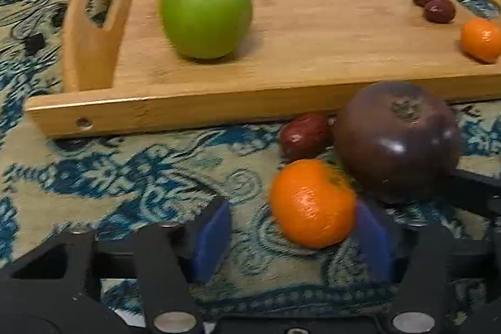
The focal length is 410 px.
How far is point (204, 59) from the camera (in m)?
0.261
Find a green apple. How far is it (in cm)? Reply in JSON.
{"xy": [205, 11], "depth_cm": 23.0}
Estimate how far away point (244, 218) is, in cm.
18.1
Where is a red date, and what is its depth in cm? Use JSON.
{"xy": [304, 136], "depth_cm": 20.7}
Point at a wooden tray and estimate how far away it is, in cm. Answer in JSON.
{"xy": [299, 101], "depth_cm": 22.3}
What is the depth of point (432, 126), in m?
0.188
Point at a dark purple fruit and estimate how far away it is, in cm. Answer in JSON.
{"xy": [397, 138], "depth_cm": 18.3}
